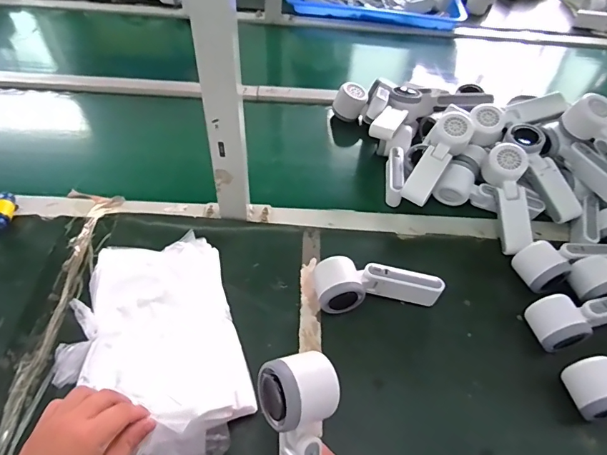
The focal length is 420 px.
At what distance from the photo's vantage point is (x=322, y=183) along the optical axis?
732 millimetres

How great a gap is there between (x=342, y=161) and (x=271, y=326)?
37.5 centimetres

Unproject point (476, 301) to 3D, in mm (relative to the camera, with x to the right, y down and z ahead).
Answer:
(238, 101, 581)

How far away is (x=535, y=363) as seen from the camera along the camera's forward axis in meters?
0.53

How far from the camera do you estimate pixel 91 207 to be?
65.0 cm

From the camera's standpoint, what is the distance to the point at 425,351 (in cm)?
53.3

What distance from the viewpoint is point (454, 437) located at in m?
0.47

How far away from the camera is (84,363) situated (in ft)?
1.49

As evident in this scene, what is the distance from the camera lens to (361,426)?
47.1cm

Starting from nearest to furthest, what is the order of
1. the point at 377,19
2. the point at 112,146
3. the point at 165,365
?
the point at 165,365
the point at 377,19
the point at 112,146

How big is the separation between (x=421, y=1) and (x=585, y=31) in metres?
0.47

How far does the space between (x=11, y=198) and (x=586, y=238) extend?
2.757 ft

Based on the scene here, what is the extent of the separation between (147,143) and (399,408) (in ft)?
5.15

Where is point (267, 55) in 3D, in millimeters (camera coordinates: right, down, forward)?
(-95, -457, 1122)

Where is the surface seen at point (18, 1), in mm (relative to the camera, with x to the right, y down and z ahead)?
(-746, -595, 1115)

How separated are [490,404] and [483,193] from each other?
0.31 metres

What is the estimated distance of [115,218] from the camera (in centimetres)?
61.0

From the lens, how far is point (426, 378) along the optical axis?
0.51 m

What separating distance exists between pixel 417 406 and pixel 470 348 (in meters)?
0.11

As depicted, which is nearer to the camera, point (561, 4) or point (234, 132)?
point (234, 132)

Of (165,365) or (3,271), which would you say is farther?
(3,271)

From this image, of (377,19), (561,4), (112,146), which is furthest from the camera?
(112,146)

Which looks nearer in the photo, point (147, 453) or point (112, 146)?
point (147, 453)
